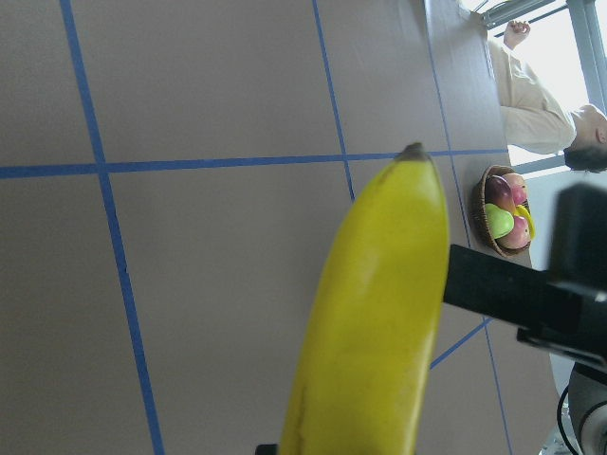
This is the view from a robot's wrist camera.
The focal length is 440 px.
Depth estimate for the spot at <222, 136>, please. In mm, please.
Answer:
541 mm
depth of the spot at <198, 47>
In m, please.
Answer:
0.533 m
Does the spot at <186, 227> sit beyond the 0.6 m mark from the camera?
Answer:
no
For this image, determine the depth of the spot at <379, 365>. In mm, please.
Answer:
130 mm
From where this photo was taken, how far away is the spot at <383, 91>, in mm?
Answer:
828 mm
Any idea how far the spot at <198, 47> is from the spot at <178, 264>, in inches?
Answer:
10.4 in
